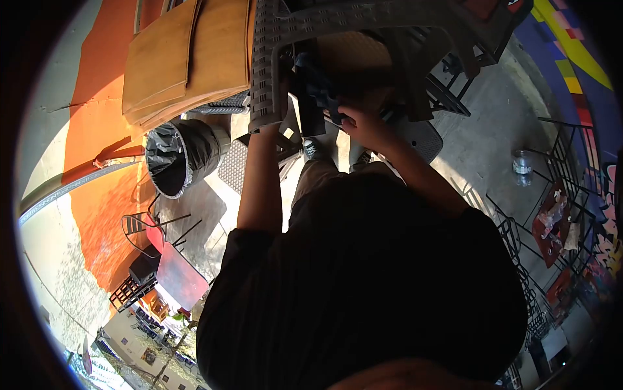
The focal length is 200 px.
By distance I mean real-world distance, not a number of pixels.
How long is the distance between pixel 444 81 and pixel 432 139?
737mm

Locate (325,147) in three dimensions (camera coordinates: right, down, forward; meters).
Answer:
(0.104, -0.364, 1.498)

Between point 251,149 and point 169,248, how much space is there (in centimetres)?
162.9

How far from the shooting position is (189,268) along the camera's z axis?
4.827 feet

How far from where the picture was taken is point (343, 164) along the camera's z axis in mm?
1522

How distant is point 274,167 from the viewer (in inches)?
16.66

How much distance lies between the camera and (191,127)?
1.199 metres

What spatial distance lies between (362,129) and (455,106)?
0.525 metres

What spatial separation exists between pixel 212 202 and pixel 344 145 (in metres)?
1.465

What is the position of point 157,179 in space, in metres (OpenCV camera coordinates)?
(-1.308, -0.128, 1.316)

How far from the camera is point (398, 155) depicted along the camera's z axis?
0.401m

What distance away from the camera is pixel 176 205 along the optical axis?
212.2cm

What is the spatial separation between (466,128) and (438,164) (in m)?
0.413

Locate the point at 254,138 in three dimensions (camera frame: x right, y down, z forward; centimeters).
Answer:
(-12.2, -11.9, 40.1)

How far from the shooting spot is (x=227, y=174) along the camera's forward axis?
1.123m

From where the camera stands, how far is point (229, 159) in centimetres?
109.1

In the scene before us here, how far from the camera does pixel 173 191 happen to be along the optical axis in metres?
1.267

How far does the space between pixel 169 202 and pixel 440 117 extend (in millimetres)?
3056
